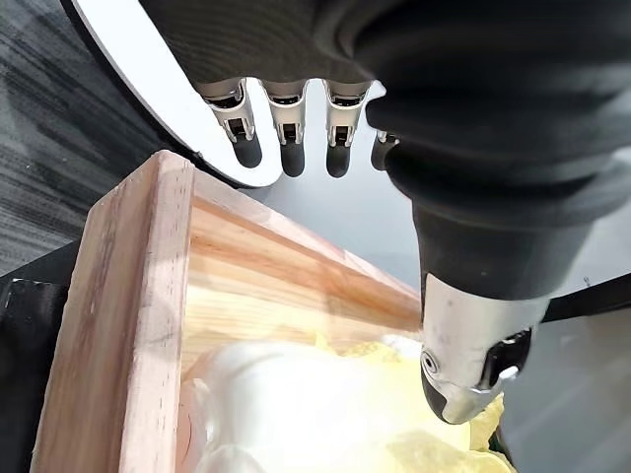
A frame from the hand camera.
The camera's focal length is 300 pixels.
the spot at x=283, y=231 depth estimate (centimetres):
19.1
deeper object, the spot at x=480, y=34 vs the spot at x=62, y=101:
spot at x=62, y=101
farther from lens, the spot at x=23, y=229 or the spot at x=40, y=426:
spot at x=23, y=229
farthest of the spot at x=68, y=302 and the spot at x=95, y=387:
spot at x=68, y=302
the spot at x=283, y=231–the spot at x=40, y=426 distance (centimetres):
13.8
